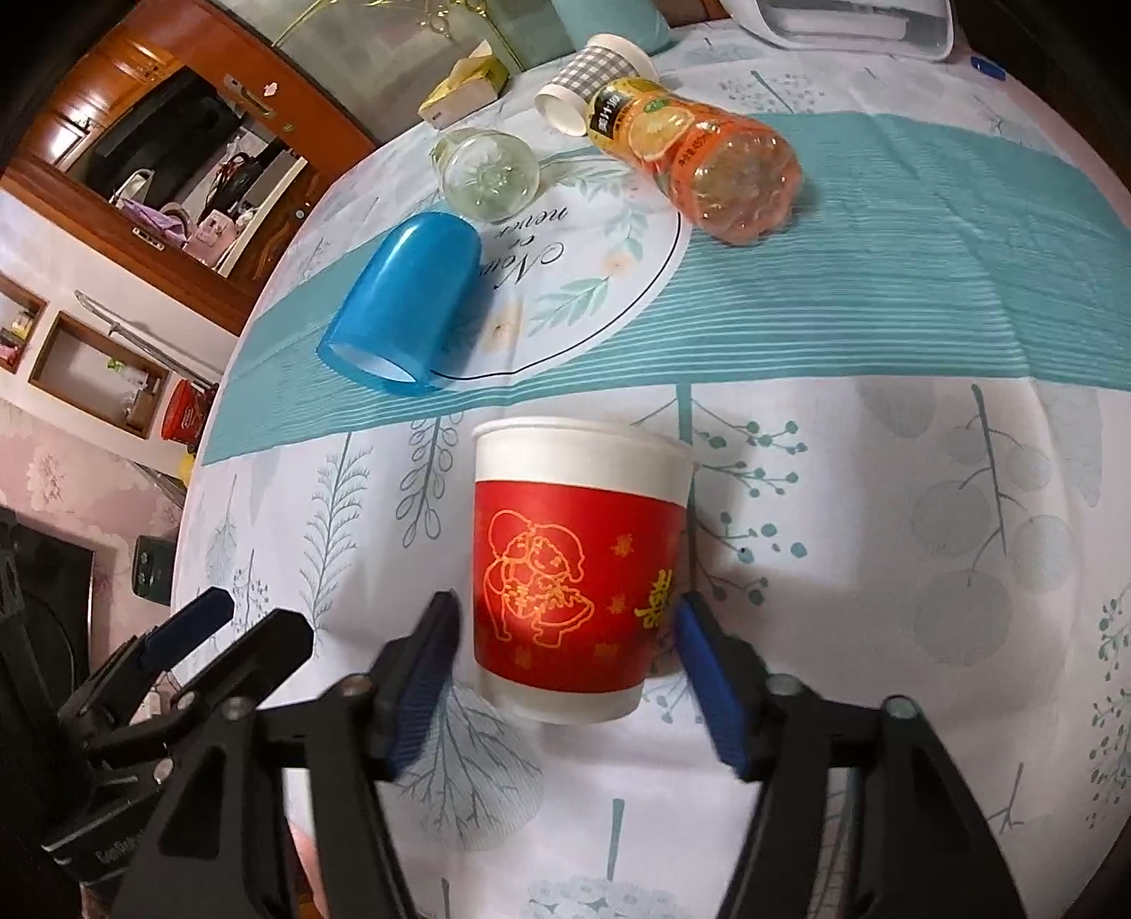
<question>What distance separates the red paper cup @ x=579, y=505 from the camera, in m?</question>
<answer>about 0.099 meters</answer>
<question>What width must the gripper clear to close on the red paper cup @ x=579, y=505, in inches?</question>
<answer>about 2.0 inches</answer>
